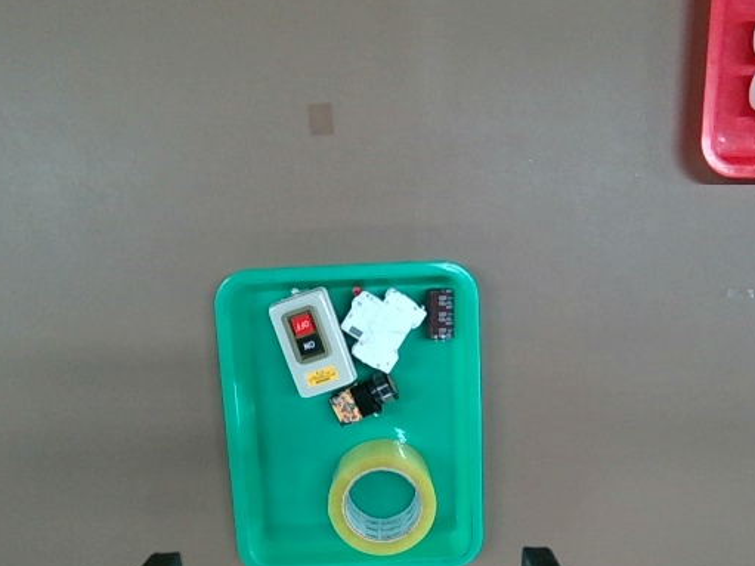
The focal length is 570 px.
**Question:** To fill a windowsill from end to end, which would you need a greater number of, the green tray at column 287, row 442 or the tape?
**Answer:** The tape.

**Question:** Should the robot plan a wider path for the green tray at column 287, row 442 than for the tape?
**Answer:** Yes.

